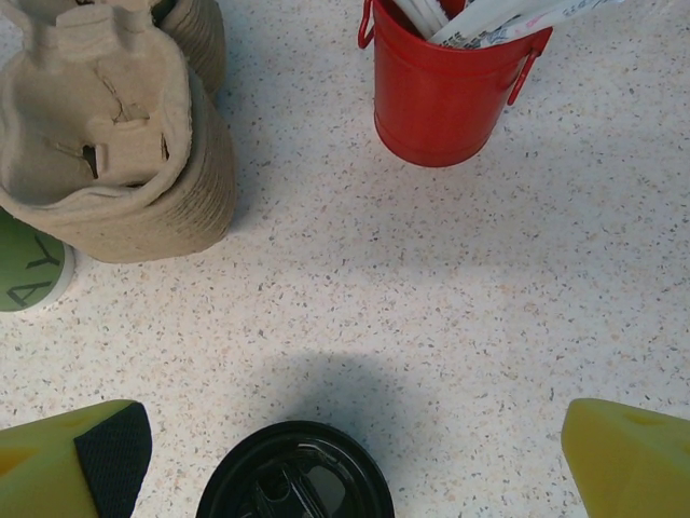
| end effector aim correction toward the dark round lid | 3 cm to the left, then 12 cm down |
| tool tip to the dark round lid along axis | 8 cm |
